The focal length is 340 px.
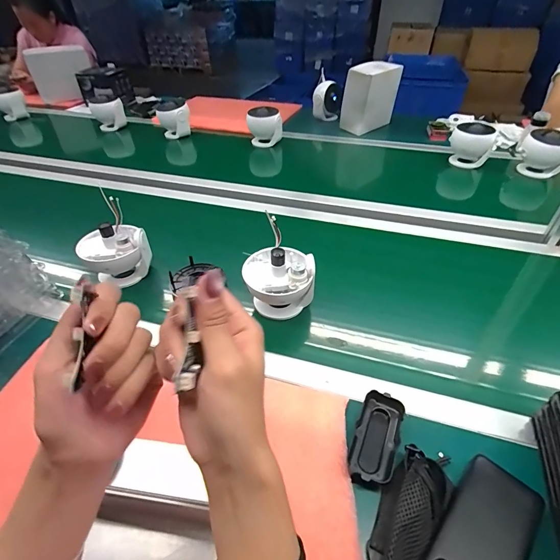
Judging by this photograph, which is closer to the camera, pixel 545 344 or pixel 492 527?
pixel 492 527

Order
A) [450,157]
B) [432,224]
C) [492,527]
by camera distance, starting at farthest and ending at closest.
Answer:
[450,157], [432,224], [492,527]

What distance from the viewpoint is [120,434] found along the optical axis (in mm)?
225

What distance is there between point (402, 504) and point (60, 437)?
0.328m

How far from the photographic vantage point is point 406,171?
1283 millimetres

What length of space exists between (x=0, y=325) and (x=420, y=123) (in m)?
1.452

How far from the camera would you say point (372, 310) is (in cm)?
101.4

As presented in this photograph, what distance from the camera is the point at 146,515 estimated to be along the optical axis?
347 mm

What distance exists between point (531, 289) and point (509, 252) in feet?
0.399

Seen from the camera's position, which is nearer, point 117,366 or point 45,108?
point 117,366

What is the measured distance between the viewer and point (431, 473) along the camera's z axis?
378 millimetres

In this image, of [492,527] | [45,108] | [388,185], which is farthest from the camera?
[45,108]

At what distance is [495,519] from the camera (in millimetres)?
349

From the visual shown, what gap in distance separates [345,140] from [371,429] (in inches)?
44.30

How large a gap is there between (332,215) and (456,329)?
504 mm

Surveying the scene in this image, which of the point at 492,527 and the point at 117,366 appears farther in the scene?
the point at 492,527

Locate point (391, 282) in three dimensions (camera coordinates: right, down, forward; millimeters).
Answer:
(309, 8, 945)

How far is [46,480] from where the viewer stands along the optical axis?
0.740ft

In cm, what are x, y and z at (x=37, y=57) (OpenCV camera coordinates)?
(-112.5, -103.1, 157.3)

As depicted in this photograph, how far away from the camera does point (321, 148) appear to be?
1.313 m

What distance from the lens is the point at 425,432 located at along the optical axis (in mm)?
435

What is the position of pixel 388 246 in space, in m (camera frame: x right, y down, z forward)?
(0.279, -0.086, 0.872)

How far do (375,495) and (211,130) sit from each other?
1.353 metres
